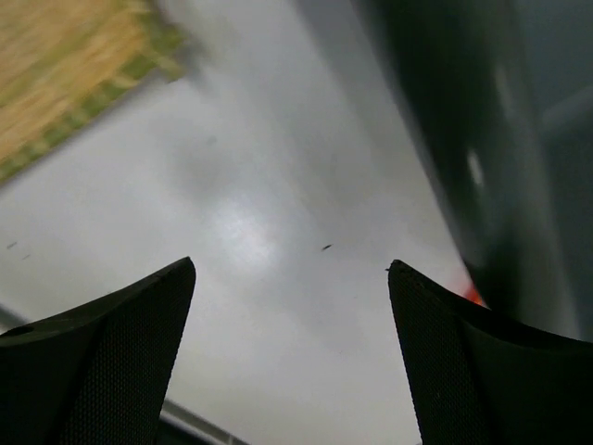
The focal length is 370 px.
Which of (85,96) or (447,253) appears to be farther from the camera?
(447,253)

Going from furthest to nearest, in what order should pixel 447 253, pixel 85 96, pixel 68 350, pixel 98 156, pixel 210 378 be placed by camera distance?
pixel 210 378 → pixel 447 253 → pixel 98 156 → pixel 85 96 → pixel 68 350

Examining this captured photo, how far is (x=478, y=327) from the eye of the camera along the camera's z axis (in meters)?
0.08

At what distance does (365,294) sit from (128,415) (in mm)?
207

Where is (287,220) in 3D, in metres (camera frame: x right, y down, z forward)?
(-0.011, 0.000, 0.236)

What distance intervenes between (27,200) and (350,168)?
7.50 inches

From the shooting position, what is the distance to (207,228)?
0.23 m

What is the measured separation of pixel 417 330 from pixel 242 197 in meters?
0.14

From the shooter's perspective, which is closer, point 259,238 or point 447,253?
point 259,238

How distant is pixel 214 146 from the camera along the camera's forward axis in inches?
8.02

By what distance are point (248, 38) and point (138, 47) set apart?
0.166 feet

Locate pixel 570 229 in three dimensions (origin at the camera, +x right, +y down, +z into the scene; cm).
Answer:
(18.5, 0.7, 25.1)

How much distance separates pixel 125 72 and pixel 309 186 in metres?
0.11

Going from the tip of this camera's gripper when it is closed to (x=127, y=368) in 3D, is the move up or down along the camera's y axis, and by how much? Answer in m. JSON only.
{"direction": "down", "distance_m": 0.021}

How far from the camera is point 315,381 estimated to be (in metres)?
0.34

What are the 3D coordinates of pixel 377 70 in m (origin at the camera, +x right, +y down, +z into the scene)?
(0.038, -0.078, 0.191)

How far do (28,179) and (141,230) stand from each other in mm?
66

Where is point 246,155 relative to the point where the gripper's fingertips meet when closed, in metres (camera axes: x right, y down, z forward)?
(-0.027, -0.056, 0.059)

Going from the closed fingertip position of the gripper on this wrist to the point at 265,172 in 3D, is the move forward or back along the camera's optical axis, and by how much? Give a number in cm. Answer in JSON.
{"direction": "forward", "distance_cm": 6.7}

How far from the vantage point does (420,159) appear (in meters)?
0.22

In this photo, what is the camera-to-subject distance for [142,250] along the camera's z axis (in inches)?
9.32

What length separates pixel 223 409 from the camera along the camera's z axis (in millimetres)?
346

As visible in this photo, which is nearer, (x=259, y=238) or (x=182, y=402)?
(x=259, y=238)

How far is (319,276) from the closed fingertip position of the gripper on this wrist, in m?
0.12

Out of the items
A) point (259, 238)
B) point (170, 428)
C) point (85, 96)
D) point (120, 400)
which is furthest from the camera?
point (170, 428)

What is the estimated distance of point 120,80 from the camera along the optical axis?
166 mm

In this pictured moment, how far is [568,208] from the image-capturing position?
24.1 cm
